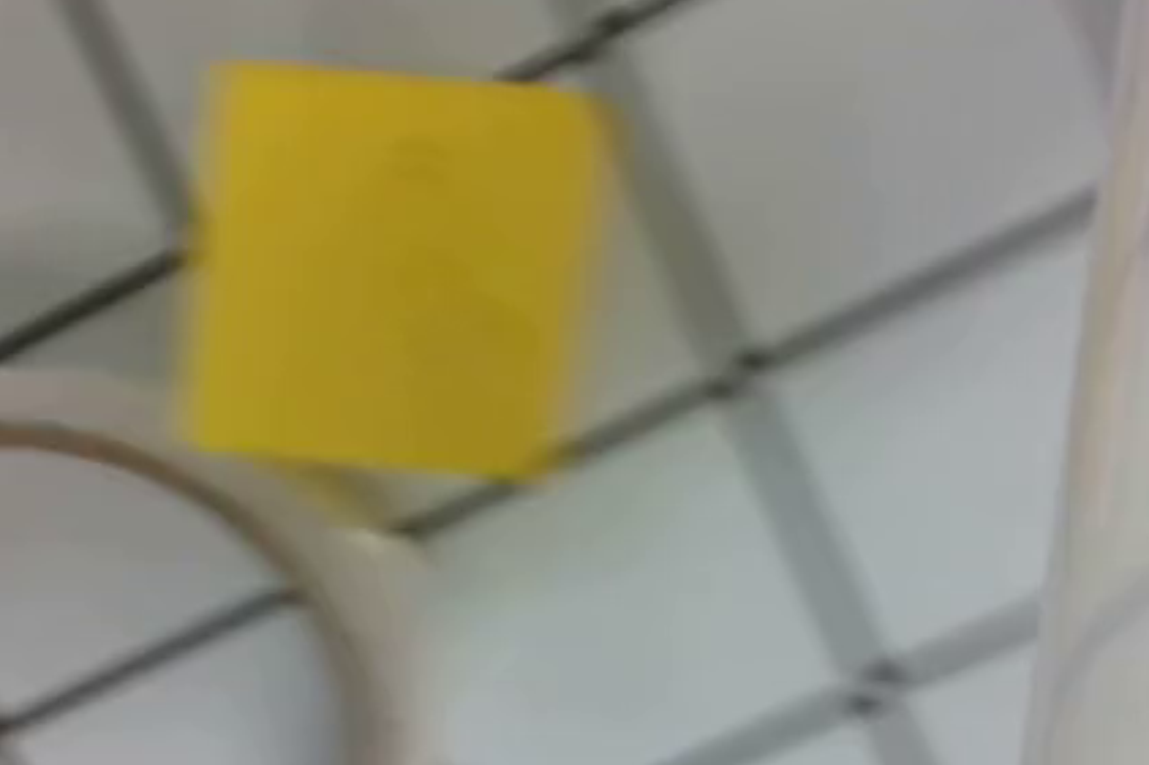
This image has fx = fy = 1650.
the yellow cube depth estimate (inches): 6
